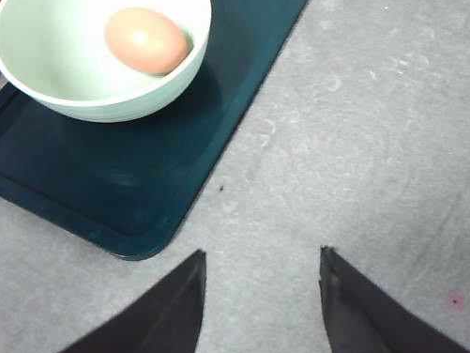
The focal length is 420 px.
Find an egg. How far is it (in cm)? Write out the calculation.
Pixel: (144, 38)
Opposite edges: (132, 67), (159, 13)
Apparent size = sqrt((159 - 132)^2 + (67 - 13)^2) = 60 px
Real size ≈ 4.1 cm
Distance from the camera = focal length * real size / apparent size = 420 * 4.1 / 60 = 28.7 cm
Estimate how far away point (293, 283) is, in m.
0.258
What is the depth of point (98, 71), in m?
0.295
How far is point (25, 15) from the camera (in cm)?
25.7
